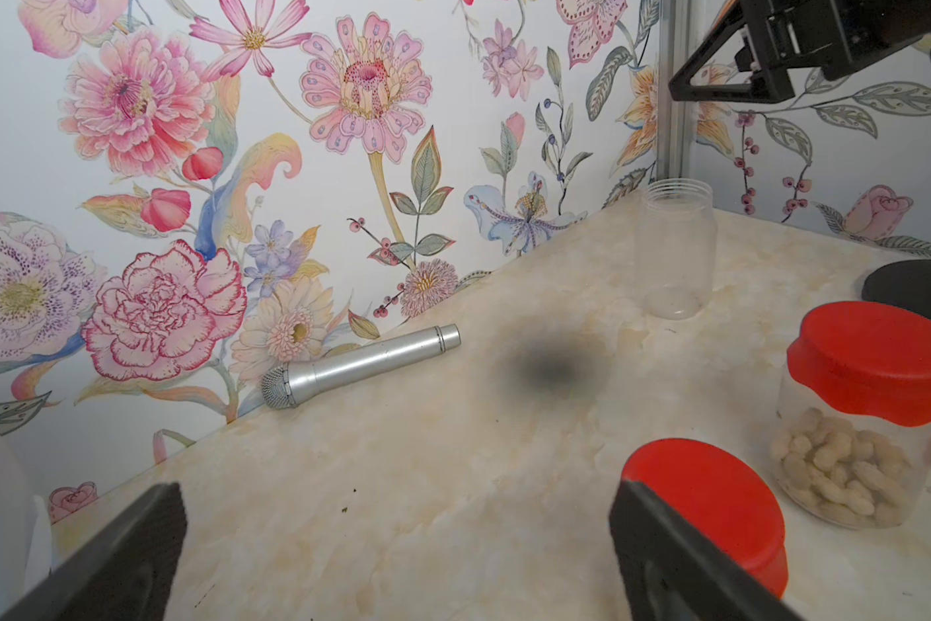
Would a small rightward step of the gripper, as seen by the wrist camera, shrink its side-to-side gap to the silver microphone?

no

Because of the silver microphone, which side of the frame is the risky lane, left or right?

left

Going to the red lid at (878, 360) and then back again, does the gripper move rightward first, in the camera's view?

yes

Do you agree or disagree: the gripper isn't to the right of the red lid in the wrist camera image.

agree

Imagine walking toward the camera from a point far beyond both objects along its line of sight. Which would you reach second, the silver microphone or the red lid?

the red lid

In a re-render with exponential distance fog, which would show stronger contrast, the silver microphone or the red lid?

the red lid

